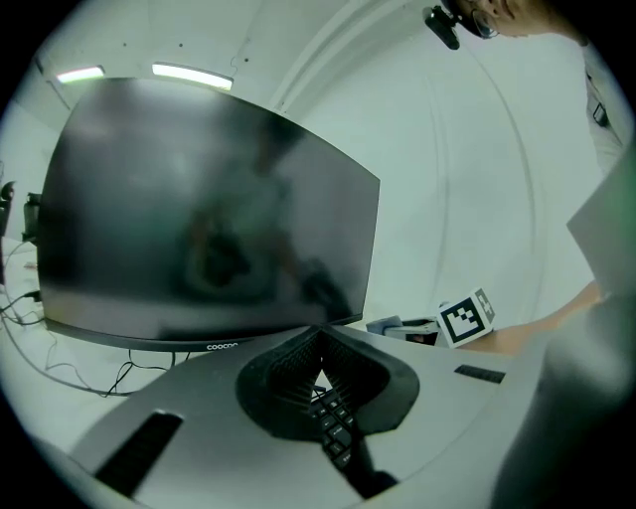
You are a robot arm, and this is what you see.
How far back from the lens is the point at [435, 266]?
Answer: 0.416 m
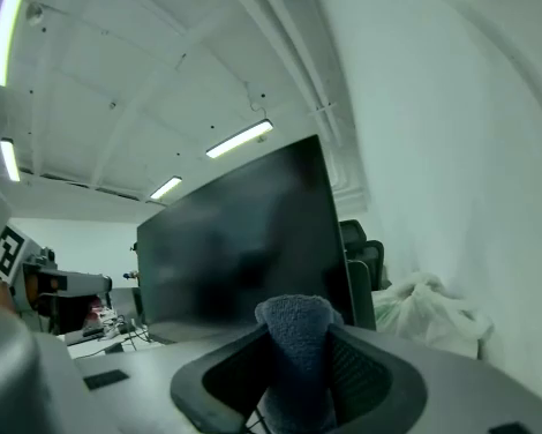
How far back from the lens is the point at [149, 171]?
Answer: 3.848 m
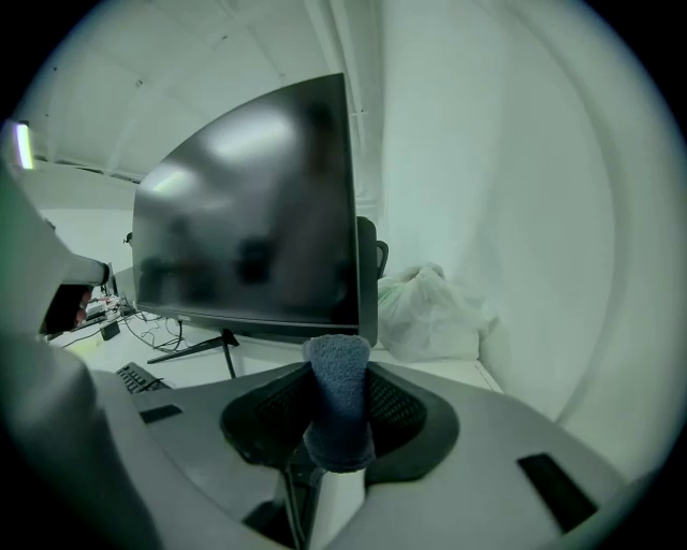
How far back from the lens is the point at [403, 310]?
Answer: 0.317 m
